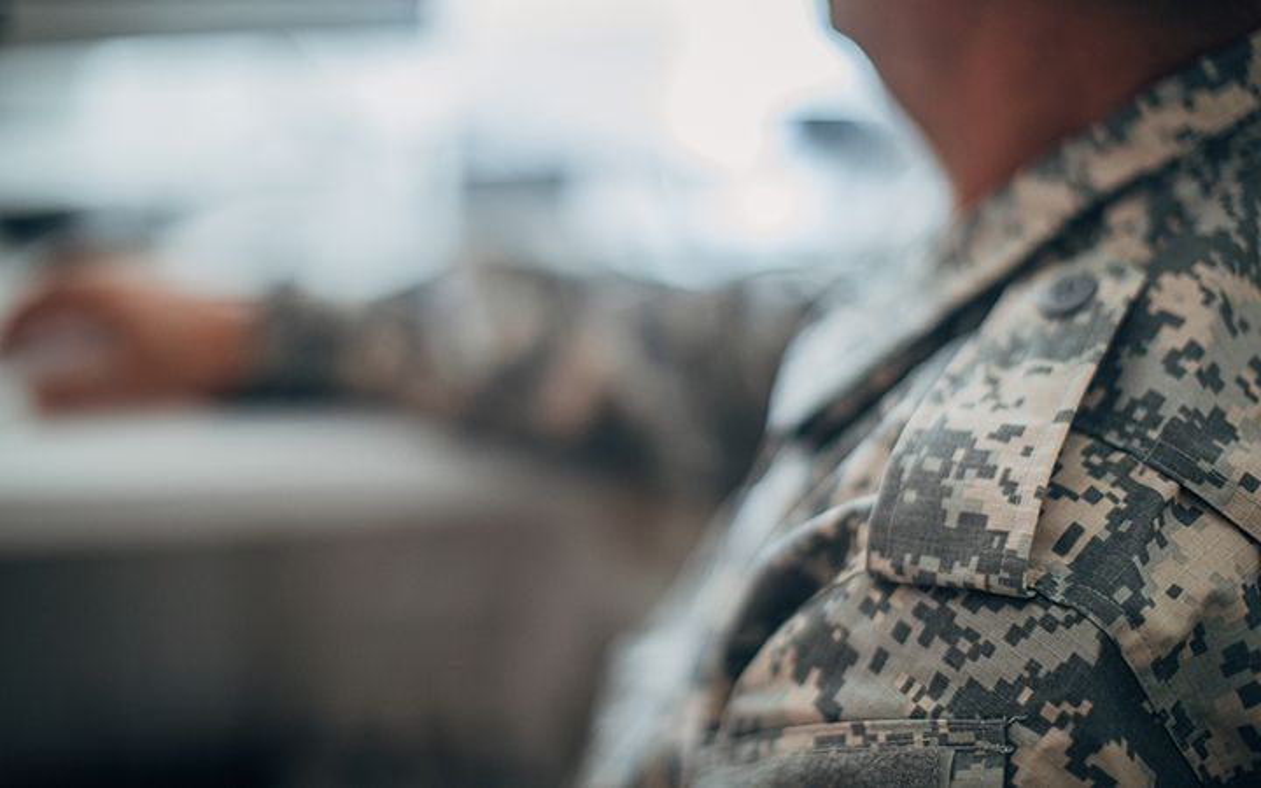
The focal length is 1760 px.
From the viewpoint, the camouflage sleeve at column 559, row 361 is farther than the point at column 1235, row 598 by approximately 50.9 cm.
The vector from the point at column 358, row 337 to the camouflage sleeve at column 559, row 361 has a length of 14.5 cm.
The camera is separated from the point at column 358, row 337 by 109.0 cm.
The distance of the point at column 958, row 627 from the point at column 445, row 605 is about 55.7 cm.
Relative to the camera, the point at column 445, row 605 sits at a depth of 103.9 cm.
